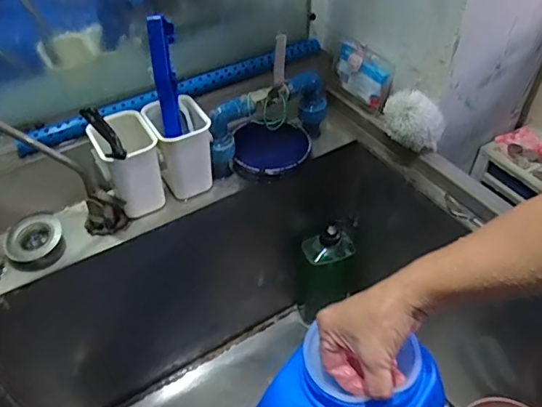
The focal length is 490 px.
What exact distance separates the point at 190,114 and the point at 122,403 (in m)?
0.538

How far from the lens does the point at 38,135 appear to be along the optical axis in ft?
2.117

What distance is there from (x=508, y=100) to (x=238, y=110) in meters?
0.477

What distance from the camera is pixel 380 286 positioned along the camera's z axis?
1.403 feet

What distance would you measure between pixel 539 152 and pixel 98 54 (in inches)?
29.29

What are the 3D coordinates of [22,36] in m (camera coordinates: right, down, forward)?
(-0.359, -0.241, 0.716)

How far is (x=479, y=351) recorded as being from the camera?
870 millimetres

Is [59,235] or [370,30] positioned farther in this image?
[370,30]

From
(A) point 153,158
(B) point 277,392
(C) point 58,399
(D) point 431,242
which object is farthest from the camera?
(C) point 58,399

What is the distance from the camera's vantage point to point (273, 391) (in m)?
0.504

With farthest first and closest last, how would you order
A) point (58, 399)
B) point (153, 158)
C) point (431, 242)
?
point (58, 399), point (431, 242), point (153, 158)

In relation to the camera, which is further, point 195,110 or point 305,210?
point 305,210

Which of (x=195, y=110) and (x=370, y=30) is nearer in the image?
(x=195, y=110)

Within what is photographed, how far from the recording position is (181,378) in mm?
902

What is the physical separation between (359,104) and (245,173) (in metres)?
0.223

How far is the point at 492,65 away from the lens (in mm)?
743

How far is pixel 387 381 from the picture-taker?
0.417 m

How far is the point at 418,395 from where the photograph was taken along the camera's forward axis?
47.2 cm

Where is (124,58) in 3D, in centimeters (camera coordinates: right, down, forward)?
(-21.9, -21.7, 73.9)

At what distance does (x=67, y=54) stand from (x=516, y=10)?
0.655 m

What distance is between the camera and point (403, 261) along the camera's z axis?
0.799 m

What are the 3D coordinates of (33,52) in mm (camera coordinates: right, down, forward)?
(-349, -221, 726)

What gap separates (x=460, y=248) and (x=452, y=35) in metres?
0.349
